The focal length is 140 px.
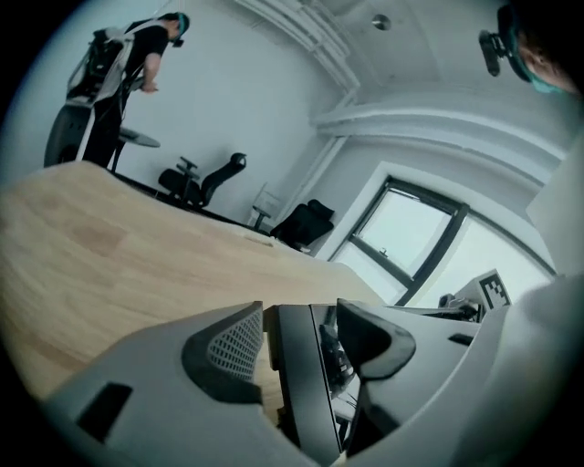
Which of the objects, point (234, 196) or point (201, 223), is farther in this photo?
point (234, 196)

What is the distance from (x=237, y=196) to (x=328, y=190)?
50.02 inches

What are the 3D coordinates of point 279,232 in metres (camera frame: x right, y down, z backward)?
(-0.182, -0.019, -1.512)

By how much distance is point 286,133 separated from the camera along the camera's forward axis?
5.566 ft

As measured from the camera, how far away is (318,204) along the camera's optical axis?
5.329 feet

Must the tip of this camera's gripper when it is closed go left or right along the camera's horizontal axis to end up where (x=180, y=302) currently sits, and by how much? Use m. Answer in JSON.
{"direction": "left", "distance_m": 0.171}

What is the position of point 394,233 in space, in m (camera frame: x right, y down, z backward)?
(1.046, 0.001, -1.292)

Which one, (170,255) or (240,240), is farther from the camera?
(240,240)

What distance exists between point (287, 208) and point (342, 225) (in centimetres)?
80.9

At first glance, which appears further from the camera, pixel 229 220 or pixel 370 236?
pixel 229 220

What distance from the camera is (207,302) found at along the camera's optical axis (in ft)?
0.589

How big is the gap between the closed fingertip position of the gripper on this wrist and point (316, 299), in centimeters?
27.8

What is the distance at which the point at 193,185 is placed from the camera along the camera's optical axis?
128.7 cm

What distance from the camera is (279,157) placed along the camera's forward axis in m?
1.838

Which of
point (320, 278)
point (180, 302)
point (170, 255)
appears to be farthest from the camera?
point (320, 278)

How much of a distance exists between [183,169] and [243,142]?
2.987 feet

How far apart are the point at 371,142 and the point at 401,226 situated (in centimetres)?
110.5

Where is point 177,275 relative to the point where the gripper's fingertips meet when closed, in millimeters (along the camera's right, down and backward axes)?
(-202, 14, -70)

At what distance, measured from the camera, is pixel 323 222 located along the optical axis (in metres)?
1.510

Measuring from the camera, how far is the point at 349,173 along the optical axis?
1592 millimetres

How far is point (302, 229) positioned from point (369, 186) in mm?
887

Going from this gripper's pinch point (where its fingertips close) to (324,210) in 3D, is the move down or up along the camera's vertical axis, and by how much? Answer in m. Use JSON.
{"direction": "up", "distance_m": 0.332}

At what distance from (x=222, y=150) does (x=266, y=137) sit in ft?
2.016

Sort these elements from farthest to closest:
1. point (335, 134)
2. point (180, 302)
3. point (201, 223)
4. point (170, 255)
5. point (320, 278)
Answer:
point (335, 134) → point (320, 278) → point (201, 223) → point (170, 255) → point (180, 302)

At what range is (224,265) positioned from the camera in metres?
0.270

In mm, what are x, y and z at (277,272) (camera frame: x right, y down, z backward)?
(-50, 106, -370)

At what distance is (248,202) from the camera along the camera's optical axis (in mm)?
1980
